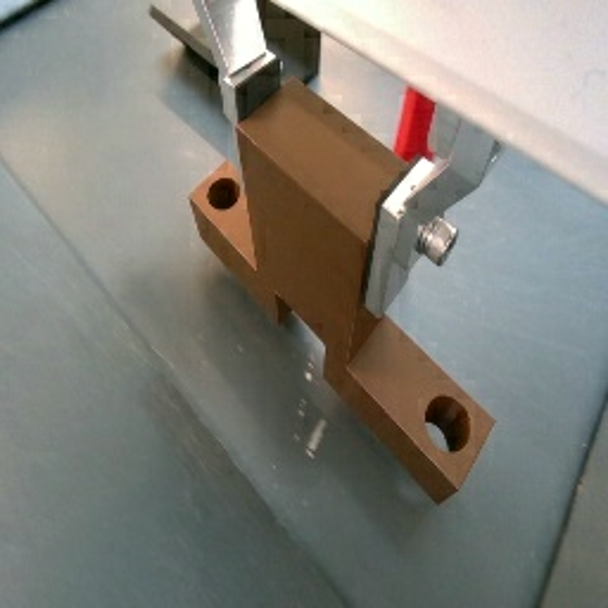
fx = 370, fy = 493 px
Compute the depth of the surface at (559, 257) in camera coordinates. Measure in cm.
roughly 25.3 cm
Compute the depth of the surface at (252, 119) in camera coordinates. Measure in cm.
roughly 13.9 cm
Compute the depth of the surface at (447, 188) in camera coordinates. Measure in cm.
roughly 9.7 cm
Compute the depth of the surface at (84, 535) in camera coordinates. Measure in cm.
roughly 17.2 cm
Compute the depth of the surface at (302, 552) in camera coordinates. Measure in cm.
roughly 18.4 cm
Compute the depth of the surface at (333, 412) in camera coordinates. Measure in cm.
roughly 21.3 cm
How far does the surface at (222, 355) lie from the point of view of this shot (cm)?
roughly 22.7 cm
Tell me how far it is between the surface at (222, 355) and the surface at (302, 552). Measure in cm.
roughly 9.5 cm
